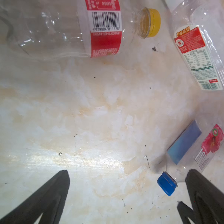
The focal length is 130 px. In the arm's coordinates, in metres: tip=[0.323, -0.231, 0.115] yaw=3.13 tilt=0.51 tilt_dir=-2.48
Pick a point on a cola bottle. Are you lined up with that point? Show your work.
Cola bottle: at (66, 28)
Going straight down, the gripper lands at: (97, 131)
Gap right in the picture ≈ -0.034 m
Gap up in the picture ≈ 0.111 m
Picture right, in the arm's axes = (cos(yaw), sin(yaw)) = (cos(3.13), sin(3.13)) = (-1.000, 0.012)
Picture up, in the arm's axes = (-sin(yaw), cos(yaw)) = (-0.012, -1.000)
Move = gap right × picture right + gap up × picture up = -0.034 × (-1.000, 0.012) + 0.111 × (-0.012, -1.000) = (0.033, -0.111) m
Target = tip + move = (0.323, -0.231) + (0.033, -0.111) = (0.356, -0.342) m
Length of the move = √(0.033² + (-0.111)²) = 0.116 m
Lined up (within 0.02 m)? 0.116 ≥ 0.02, so no
